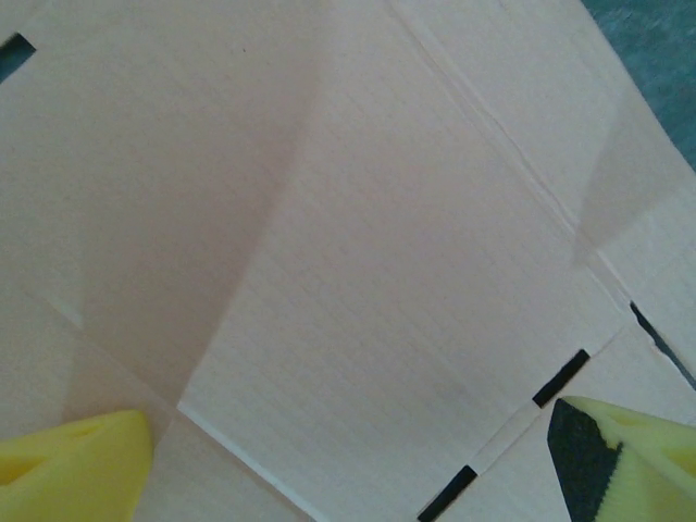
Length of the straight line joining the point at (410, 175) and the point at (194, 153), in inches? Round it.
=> Roughly 2 inches.
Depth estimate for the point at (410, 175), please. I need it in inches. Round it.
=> Roughly 5 inches from the viewpoint.
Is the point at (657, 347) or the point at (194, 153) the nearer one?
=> Should be the point at (194, 153).
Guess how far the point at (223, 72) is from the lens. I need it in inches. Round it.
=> I'd say 4 inches.
